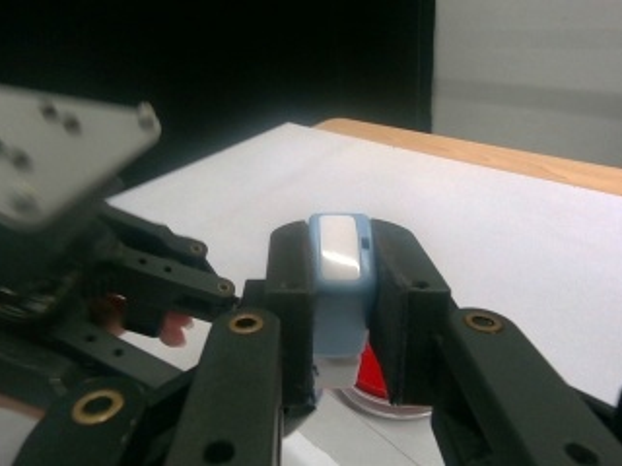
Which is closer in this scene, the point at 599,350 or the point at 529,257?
the point at 599,350

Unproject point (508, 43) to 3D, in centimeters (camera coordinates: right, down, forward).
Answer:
(69.1, -66.5, 148.9)

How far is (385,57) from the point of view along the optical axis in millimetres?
1375

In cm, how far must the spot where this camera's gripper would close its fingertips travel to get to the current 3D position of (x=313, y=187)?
34.2

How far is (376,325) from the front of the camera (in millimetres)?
88

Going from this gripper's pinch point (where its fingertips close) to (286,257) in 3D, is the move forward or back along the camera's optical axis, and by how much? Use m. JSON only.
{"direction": "back", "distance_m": 0.028}

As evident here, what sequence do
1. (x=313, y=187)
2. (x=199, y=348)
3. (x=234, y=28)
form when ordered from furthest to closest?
(x=234, y=28) > (x=313, y=187) > (x=199, y=348)

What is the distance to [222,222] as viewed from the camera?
412 millimetres

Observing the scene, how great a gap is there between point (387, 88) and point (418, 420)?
4.485ft

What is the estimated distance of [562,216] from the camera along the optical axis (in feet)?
1.126

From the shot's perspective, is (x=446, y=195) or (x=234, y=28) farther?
(x=234, y=28)

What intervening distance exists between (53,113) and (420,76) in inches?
66.84

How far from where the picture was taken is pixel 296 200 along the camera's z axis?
1.410 ft

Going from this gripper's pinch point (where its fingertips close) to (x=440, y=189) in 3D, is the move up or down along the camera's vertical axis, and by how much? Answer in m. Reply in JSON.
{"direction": "up", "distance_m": 0.049}

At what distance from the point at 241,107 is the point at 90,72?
334 millimetres

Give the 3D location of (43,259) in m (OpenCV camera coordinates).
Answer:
(-0.080, 0.008, 0.124)

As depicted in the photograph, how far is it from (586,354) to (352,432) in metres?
0.135

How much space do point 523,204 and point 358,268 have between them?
328 millimetres

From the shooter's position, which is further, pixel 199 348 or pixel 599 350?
pixel 199 348

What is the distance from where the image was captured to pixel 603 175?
0.425 meters

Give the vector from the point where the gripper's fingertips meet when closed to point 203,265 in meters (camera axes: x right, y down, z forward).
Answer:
(-0.052, 0.007, 0.065)

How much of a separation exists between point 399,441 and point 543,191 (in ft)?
0.904

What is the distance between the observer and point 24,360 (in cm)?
11.5

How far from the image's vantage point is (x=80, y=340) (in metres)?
0.127

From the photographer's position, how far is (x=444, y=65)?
166.6 cm

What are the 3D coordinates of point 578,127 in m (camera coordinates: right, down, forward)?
(0.931, -0.370, 1.486)

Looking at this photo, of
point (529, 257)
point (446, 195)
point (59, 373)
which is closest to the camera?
point (59, 373)
